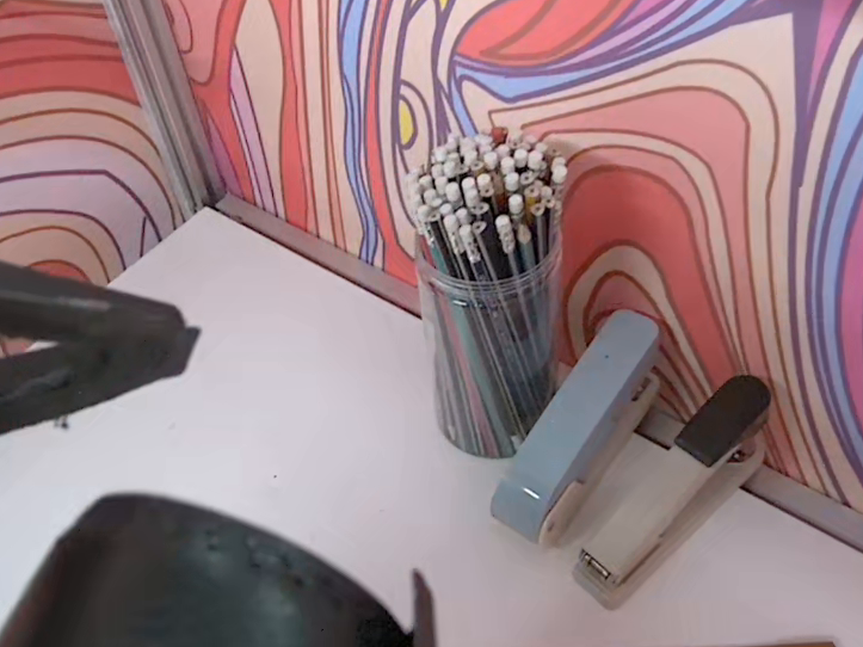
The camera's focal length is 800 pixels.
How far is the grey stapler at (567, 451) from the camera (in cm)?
48.6
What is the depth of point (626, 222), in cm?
49.8
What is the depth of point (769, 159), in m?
0.418
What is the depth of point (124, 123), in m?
0.711
